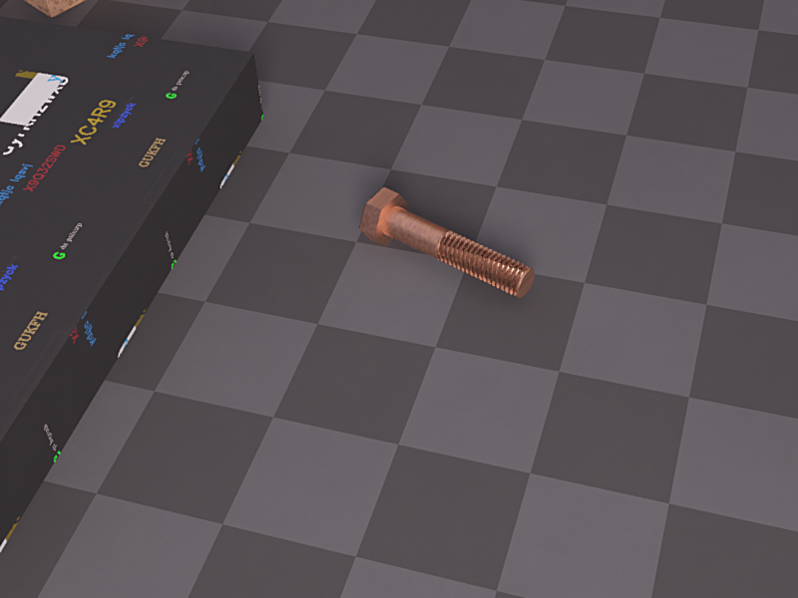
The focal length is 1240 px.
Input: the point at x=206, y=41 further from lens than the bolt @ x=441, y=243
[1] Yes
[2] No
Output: [1]
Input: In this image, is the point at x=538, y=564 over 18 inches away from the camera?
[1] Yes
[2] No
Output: [2]
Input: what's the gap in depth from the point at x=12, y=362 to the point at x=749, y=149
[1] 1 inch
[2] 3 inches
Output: [2]
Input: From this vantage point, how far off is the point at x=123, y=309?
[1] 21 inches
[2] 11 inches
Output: [2]
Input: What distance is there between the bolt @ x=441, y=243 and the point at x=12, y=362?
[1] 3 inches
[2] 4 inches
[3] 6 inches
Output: [2]
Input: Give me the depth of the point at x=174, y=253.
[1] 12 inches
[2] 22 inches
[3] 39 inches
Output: [1]
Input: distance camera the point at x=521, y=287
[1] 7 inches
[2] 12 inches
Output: [2]
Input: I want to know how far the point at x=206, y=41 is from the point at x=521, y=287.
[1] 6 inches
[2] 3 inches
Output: [1]
